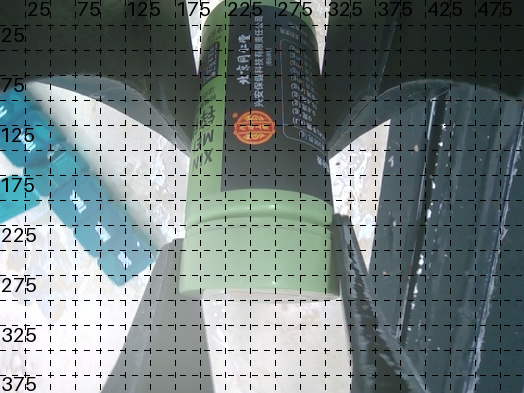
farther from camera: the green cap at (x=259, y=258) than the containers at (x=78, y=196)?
no
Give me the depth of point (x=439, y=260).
27.8 centimeters
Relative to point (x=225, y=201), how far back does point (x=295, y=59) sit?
2.1 centimeters
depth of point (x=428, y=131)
27.0 centimeters
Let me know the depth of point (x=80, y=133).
25.5 centimeters
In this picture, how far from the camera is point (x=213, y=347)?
28.6 centimeters
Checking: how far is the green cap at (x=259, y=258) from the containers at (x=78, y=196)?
20.8 centimeters
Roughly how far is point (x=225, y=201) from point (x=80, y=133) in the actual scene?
21.9 centimeters
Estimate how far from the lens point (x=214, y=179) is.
9.4 centimeters
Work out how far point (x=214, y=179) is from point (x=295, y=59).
5.1 centimeters
